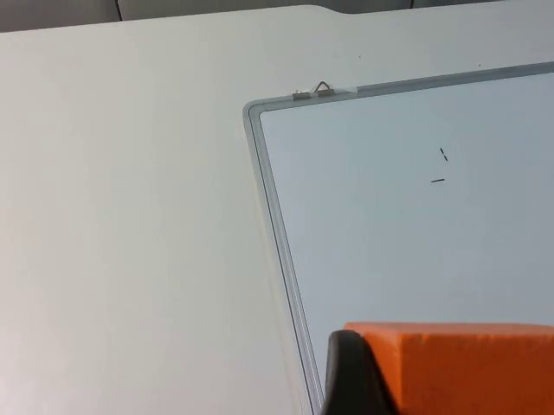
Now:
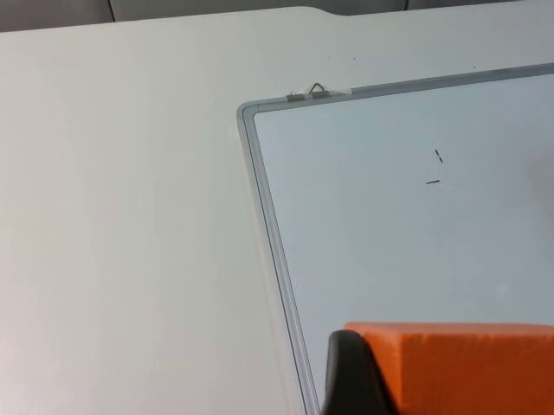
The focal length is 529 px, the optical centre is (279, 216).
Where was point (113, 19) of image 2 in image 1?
[120, 18]
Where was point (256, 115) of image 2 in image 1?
[262, 114]
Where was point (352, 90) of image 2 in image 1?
[358, 88]
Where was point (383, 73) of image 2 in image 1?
[388, 71]
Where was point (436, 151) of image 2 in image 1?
[441, 150]
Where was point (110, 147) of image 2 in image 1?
[117, 147]
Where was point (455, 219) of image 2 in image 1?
[460, 218]
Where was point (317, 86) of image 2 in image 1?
[322, 84]
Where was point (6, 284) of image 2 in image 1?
[16, 283]
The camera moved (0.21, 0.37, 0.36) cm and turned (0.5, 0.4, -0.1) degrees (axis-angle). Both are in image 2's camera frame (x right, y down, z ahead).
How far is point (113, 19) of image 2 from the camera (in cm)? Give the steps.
In image 1: (120, 18)
Lens distortion: small
Without the rotation = (120, 18) rotated by (-0.5, -0.4, 0.1) degrees = (117, 23)
Shift in x = 117 − 113 = 4 px, too small to triangulate
Estimated depth ≈ 71.3 cm
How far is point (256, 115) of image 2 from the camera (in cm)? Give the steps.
In image 1: (262, 114)
Lens distortion: small
Without the rotation = (262, 114) rotated by (-0.5, -0.4, 0.1) degrees = (259, 119)
Shift in y = 119 − 115 = 4 px, too small to triangulate
Estimated depth ≈ 55.2 cm
